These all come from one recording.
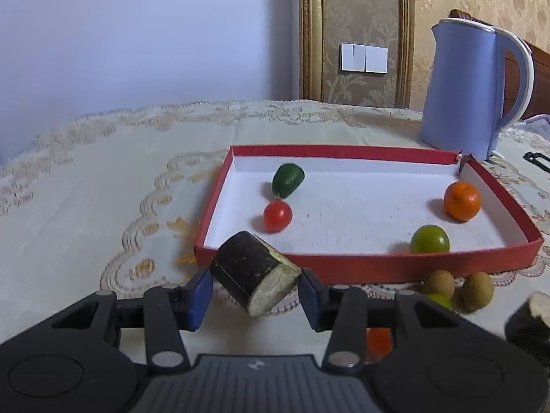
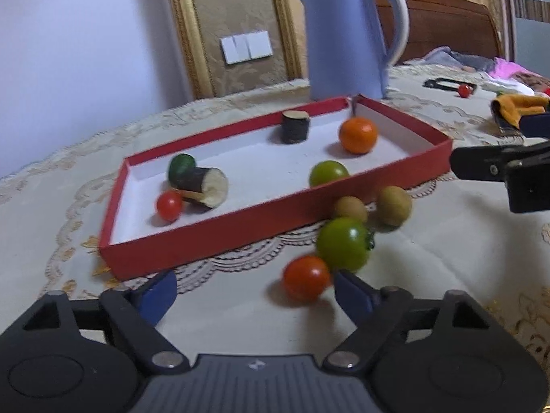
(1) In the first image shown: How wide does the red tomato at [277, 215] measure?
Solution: Approximately 2.7 cm
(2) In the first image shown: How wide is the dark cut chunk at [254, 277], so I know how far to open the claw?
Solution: Approximately 4.0 cm
